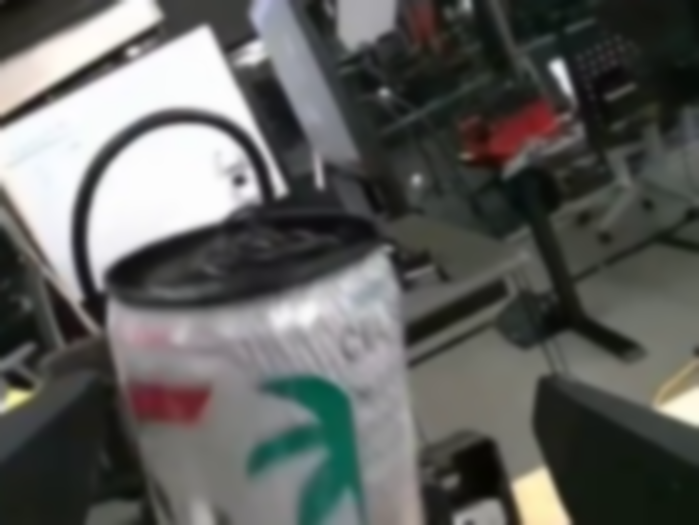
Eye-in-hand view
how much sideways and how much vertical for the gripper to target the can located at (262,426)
13 mm left and 7 mm down.
